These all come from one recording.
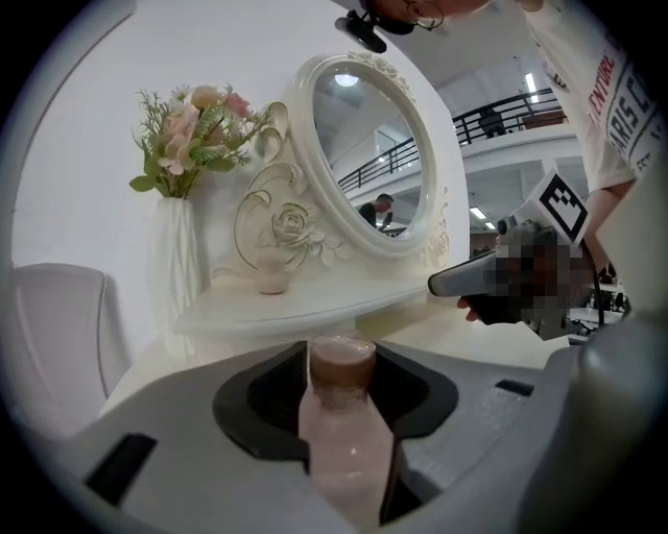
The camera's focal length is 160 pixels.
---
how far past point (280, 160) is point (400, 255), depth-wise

154 millimetres.

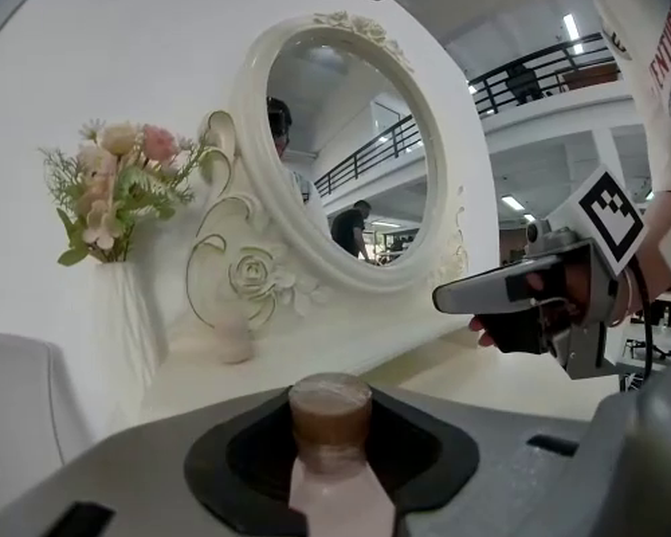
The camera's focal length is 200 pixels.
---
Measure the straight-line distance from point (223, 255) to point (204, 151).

140 millimetres.

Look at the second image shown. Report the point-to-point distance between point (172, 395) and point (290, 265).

215 millimetres.

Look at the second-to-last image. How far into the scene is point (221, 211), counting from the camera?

194 millimetres.

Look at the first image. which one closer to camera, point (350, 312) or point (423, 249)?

Point (350, 312).

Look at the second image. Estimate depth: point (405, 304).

423 millimetres.

